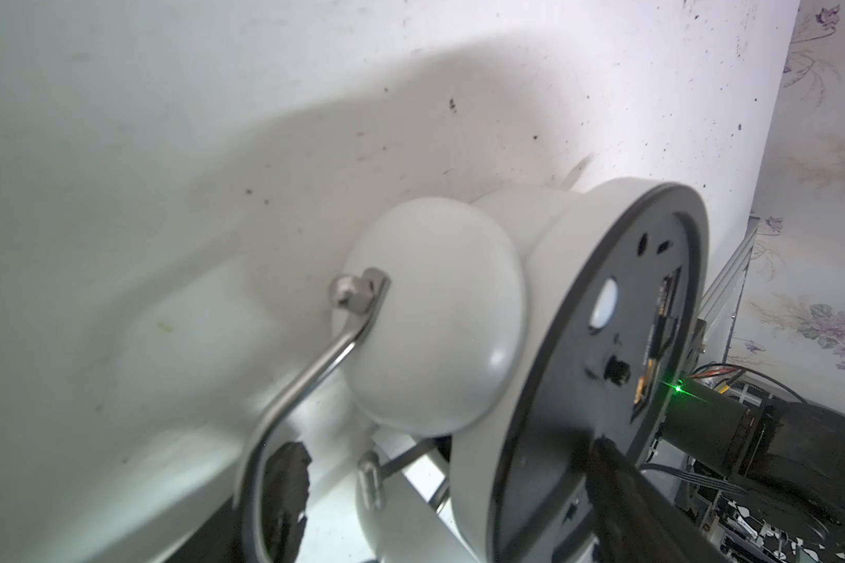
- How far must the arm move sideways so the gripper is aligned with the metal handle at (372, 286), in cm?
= left by 1.6
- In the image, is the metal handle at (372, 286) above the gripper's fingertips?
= yes
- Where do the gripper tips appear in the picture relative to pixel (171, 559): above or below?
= above
